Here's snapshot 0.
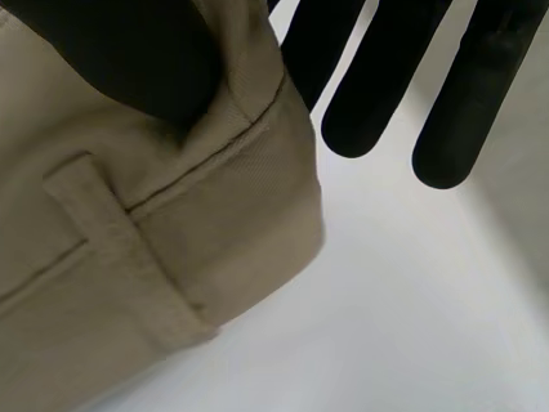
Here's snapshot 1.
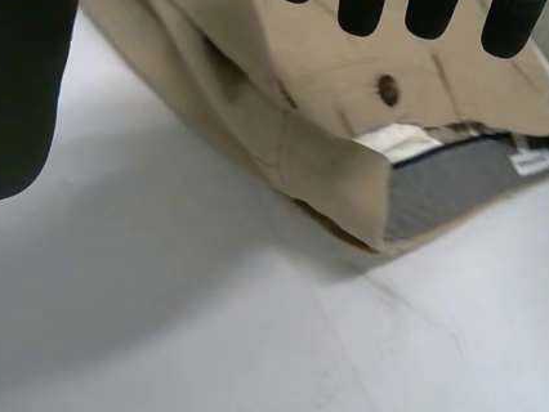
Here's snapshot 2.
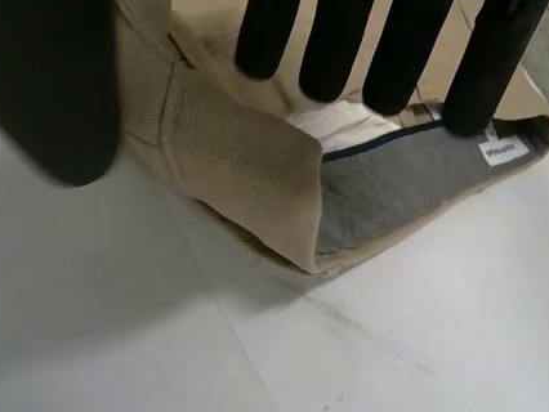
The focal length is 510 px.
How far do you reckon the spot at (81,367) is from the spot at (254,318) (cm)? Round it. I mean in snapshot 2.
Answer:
distance from the spot at (81,367) to the spot at (254,318) is roughly 5 cm
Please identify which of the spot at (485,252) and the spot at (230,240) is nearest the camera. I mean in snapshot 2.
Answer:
Of the spot at (485,252) and the spot at (230,240), the shallower in depth is the spot at (230,240).
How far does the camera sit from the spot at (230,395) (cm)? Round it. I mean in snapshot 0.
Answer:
From the lens, the spot at (230,395) is about 33 cm away.
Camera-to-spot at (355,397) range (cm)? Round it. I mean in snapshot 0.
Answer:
Measured from the camera, the spot at (355,397) is 40 cm away.
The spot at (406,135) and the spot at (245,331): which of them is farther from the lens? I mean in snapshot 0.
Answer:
Of the spot at (406,135) and the spot at (245,331), the one sitting further away is the spot at (406,135).
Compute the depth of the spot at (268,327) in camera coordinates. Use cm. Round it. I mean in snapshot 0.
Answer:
The distance between the lens and the spot at (268,327) is 37 cm.
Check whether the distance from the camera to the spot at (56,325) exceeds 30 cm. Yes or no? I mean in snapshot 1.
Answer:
No.
